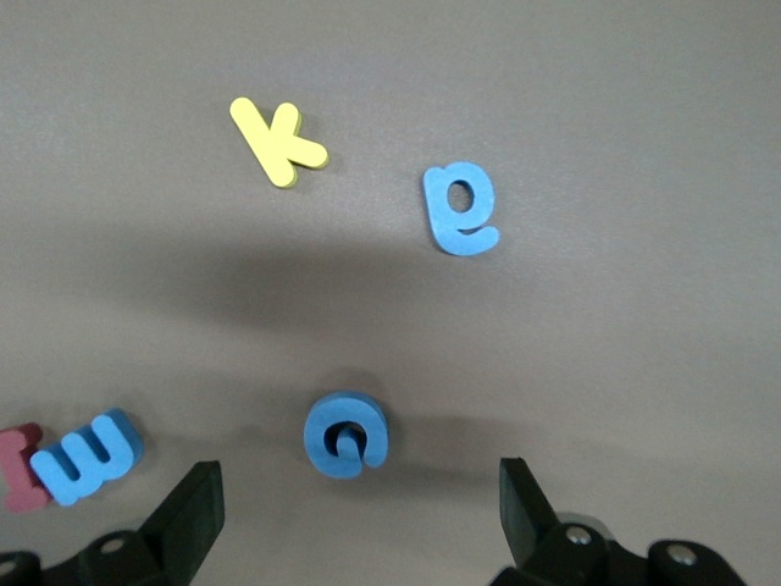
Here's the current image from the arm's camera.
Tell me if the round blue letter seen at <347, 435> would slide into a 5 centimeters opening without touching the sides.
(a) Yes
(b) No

a

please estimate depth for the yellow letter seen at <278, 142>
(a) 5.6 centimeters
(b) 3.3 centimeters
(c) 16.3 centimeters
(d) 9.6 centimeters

c

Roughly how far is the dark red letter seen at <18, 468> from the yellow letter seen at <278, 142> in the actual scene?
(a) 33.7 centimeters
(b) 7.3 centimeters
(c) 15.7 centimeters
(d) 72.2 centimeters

c

